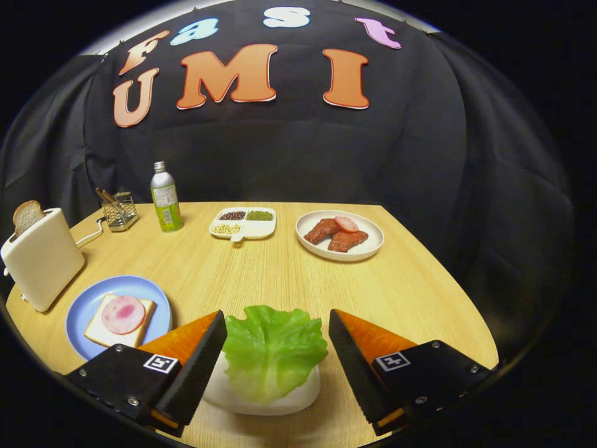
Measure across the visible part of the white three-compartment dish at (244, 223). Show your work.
Actual size ≈ 16.3 cm
Opposite edges: (210, 224), (276, 224)
Size in pixels = 276 − 210 = 66 px
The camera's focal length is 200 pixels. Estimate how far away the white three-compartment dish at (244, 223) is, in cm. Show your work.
Distance from the camera = focal length × actual size ÷ size in pixels = 200 × 16.3 ÷ 66 = 49.4 cm
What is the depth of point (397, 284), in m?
0.303
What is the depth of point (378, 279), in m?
0.320
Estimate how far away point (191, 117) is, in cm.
57.3
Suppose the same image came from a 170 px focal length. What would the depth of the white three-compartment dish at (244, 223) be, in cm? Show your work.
Distance from the camera = focal length × actual size ÷ size in pixels = 170 × 16.3 ÷ 66 = 42.0 cm
